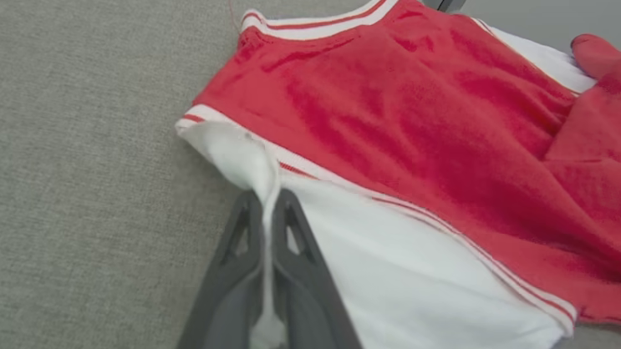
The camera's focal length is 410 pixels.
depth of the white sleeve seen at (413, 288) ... 5.3 inches
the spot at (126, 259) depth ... 5.6 inches
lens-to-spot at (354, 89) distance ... 8.3 inches
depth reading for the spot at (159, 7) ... 9.4 inches
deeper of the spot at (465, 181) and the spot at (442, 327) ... the spot at (465, 181)
